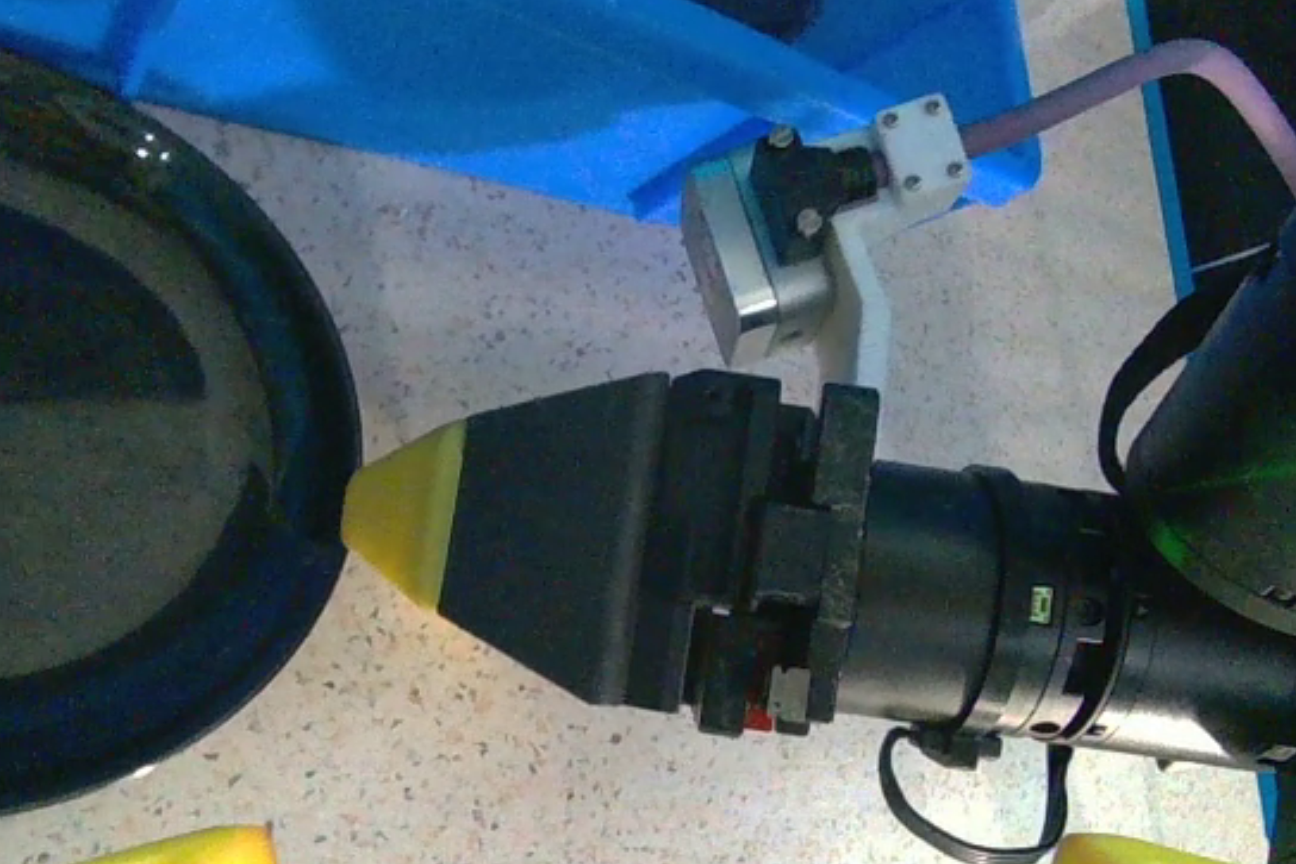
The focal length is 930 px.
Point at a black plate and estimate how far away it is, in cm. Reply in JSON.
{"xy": [120, 405], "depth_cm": 20.1}
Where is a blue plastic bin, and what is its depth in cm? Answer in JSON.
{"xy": [565, 84], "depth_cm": 22.0}
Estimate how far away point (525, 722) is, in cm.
26.2
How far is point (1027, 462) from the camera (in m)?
0.475
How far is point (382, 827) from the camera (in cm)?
23.1
